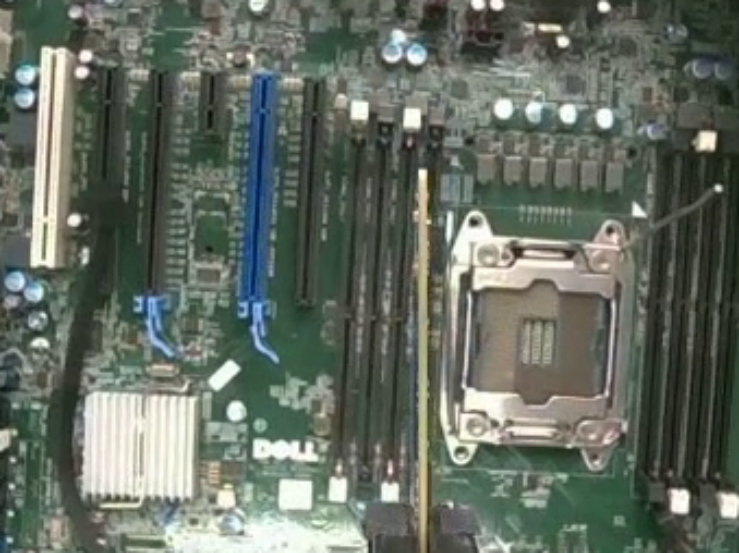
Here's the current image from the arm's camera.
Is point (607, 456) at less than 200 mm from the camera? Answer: no
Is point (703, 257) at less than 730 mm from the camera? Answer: yes
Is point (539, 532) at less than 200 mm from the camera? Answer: no
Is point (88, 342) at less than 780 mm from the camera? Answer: yes
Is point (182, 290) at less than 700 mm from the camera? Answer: yes
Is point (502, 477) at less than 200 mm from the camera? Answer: no
